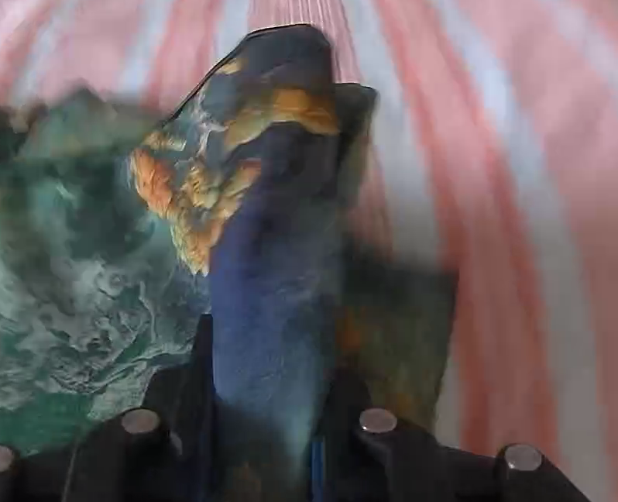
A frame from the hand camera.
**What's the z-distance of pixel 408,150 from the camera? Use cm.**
about 27.9 centimeters

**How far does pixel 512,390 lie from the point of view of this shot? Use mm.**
about 203 millimeters

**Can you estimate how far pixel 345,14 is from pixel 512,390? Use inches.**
about 12.4 inches

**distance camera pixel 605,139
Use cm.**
about 26.3 centimeters

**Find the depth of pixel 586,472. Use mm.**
about 177 millimeters

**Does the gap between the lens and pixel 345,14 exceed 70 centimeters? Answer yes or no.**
no

